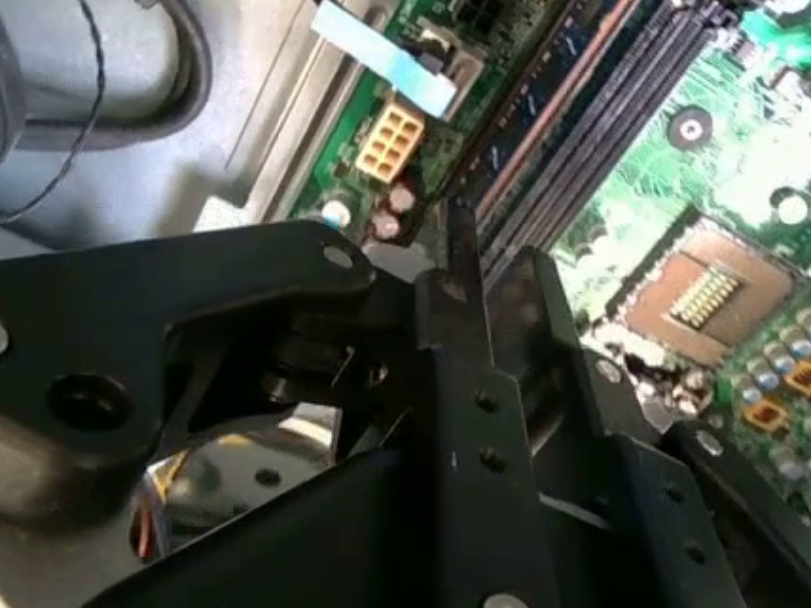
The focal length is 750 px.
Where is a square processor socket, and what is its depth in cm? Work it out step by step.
Position in the image: (707, 294)
Opposite edges: (674, 349), (740, 241)
Apparent size = sqrt((740 - 674)^2 + (349 - 241)^2) = 127 px
Real size ≈ 3.9 cm
Distance from the camera = focal length * real size / apparent size = 750 * 3.9 / 127 = 23.0 cm
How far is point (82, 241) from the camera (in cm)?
22.8
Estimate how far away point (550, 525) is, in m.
0.086
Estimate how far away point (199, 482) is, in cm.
28.3
